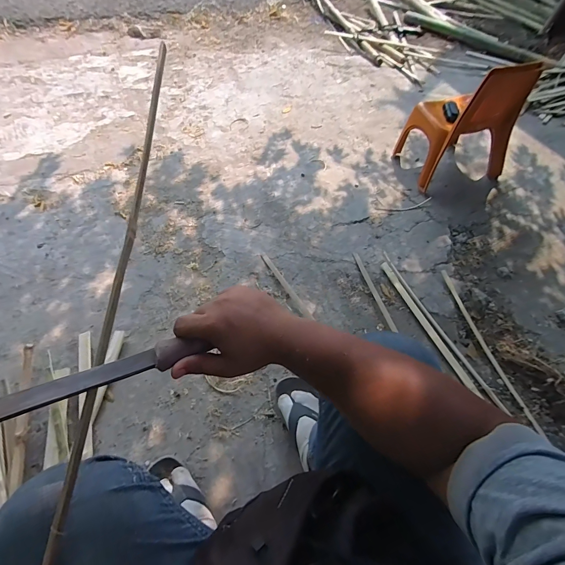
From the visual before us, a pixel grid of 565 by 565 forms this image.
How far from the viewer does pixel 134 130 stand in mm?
1570

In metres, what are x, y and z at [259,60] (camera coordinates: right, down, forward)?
(-0.163, -1.540, 2.240)

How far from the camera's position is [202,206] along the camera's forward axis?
1.262m

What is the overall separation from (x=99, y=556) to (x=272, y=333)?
10.76 inches

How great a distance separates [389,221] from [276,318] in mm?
1032

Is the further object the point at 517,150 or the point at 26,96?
the point at 26,96

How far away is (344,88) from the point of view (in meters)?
1.994

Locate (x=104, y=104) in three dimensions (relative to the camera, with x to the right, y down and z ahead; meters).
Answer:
(-0.974, -0.977, 1.771)

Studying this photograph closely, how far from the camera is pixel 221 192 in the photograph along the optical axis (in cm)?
131.1

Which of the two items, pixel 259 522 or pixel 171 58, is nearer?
pixel 259 522

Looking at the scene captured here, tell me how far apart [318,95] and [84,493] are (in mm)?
2087

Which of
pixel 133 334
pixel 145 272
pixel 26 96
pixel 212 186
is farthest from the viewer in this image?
pixel 26 96

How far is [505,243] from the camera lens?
49.76 inches

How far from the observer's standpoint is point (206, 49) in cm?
235.5

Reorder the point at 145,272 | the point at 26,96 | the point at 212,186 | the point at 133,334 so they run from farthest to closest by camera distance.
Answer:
the point at 26,96 > the point at 212,186 > the point at 145,272 > the point at 133,334

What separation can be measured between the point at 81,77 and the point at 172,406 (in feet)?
7.171

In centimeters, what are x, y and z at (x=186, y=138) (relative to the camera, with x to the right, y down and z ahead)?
(-46.2, -69.7, 156.0)

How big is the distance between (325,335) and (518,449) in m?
0.196

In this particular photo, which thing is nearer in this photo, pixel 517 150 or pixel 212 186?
pixel 212 186

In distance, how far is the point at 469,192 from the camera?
1.404m

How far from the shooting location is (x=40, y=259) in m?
1.071

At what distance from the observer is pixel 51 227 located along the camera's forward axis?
1164 millimetres

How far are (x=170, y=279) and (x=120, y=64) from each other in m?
1.937
